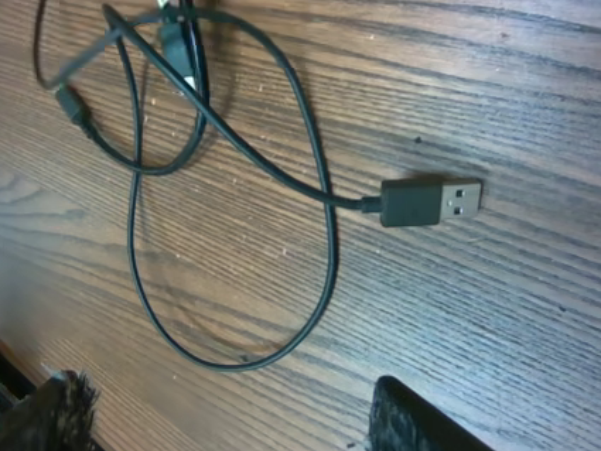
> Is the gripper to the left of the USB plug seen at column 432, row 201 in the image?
yes
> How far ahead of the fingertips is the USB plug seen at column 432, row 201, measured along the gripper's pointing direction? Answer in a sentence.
The gripper's remaining advance to be level with the USB plug seen at column 432, row 201 is 6.6 cm.
